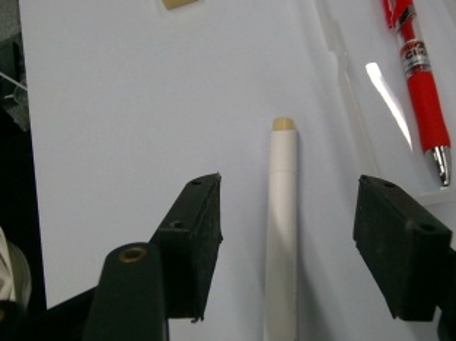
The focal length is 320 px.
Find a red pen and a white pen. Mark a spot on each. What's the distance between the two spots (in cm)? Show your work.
Red pen: at (399, 13), depth ~ 16.1 cm
White pen: at (280, 271), depth ~ 12.7 cm
Difference in the image plane ~ 13.7 cm
Depth difference = 16.1 - 12.7 = 3.4 cm
Straight-line distance = sqrt(difference in the image plane**2 + depth difference**2) = sqrt(13.7**2 + 3.4**2) = 14.1 cm
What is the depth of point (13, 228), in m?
0.30
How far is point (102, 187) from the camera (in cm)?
16.5
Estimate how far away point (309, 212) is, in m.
0.14
